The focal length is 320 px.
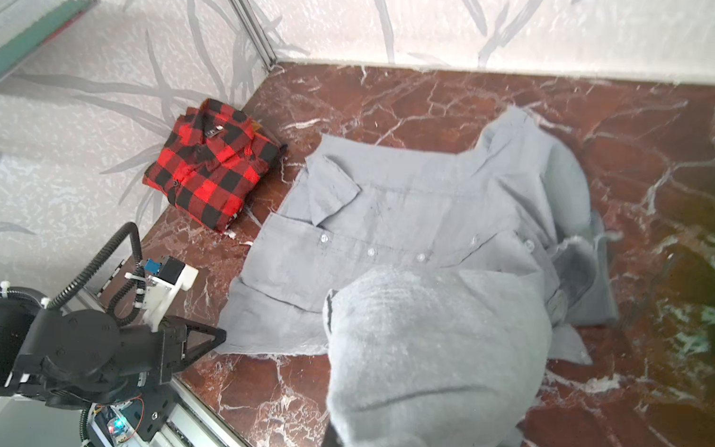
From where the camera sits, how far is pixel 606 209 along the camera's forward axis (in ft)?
1.430

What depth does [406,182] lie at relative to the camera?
1.726ft

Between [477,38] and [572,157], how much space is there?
315 mm

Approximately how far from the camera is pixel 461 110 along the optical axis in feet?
1.965

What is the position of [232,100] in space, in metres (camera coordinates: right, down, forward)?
(-0.351, -0.320, 0.894)

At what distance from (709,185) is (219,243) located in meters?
0.741

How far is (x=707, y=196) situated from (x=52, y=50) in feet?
3.372

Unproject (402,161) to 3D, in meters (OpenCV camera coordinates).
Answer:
(0.075, -0.098, 0.560)

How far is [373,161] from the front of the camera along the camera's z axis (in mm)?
585

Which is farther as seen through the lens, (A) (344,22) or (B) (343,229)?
(A) (344,22)

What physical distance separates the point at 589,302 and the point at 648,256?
0.097 m

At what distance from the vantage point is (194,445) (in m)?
0.434

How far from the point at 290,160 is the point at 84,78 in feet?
1.380

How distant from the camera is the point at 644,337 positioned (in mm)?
355

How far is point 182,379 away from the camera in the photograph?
49.4 cm

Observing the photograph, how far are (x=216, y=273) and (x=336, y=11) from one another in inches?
23.28

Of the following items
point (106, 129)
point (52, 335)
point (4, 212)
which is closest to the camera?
point (52, 335)

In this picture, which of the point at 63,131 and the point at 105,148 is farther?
the point at 105,148

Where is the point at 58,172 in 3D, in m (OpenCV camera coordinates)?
(-0.594, -0.095, 0.617)

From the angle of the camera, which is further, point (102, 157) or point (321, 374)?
point (102, 157)

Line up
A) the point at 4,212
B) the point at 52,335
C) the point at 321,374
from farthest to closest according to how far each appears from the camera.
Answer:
the point at 4,212 > the point at 321,374 > the point at 52,335

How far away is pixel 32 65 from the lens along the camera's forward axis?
1.823ft

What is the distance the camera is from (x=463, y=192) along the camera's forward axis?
481 millimetres
